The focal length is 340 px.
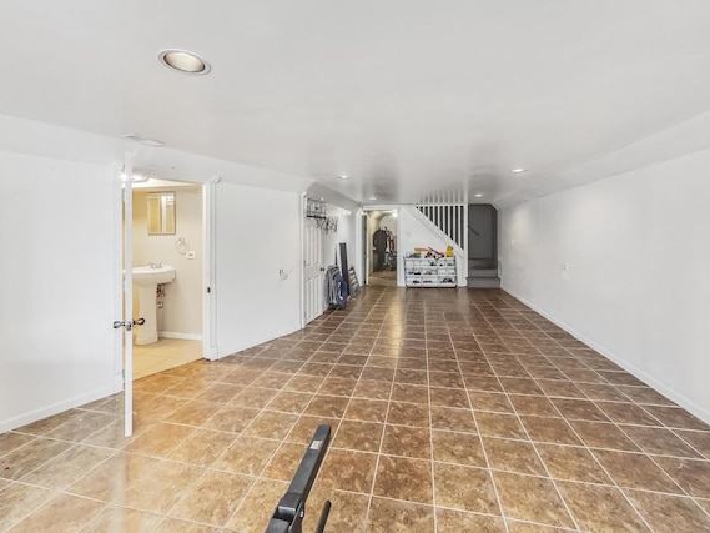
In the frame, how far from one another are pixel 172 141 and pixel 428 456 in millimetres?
3094

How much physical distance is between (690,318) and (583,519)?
6.62 ft

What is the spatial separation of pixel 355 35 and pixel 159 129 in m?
1.87

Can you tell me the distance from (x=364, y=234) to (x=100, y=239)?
751 cm

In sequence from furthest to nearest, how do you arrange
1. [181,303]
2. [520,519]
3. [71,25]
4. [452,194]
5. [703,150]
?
[452,194] → [181,303] → [703,150] → [520,519] → [71,25]

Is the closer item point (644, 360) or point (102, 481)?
point (102, 481)

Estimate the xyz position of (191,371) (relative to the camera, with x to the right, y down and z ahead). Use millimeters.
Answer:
(-1762, 1131, 3652)

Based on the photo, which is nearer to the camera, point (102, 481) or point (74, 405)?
point (102, 481)

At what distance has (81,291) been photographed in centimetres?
290

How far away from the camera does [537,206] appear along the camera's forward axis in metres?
6.22

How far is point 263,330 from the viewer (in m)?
4.63

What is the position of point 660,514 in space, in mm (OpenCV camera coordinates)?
(1561, 1269, 1737)

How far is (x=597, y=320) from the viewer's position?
4.15 m

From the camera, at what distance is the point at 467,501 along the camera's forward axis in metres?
1.84

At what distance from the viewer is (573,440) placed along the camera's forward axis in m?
2.38

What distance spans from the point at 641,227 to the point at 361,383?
3.12 metres

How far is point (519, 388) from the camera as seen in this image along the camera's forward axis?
319 centimetres

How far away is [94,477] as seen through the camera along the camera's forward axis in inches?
79.6

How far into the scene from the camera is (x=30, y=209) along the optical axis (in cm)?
259

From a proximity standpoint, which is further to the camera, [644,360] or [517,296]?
[517,296]

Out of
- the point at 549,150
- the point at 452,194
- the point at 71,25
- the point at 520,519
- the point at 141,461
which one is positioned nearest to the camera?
the point at 71,25

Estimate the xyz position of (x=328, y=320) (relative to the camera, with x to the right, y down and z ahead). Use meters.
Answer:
(-0.46, 0.93, 5.89)

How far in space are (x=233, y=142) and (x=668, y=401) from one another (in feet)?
14.2
